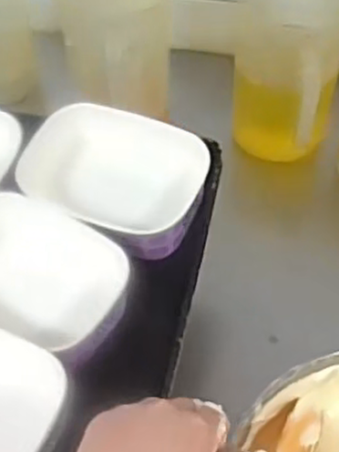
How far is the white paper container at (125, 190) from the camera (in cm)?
63.9
